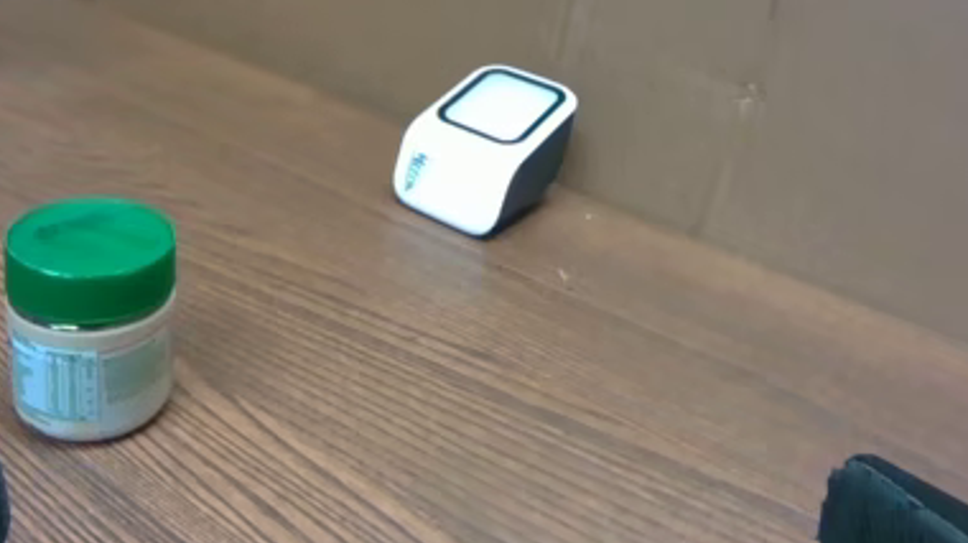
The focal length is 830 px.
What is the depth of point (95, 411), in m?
0.34
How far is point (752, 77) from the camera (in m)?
0.59
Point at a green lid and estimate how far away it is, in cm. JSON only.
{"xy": [92, 243], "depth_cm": 33.0}
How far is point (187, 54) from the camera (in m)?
0.84
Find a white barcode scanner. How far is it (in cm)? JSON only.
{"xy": [482, 144], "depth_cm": 56.9}
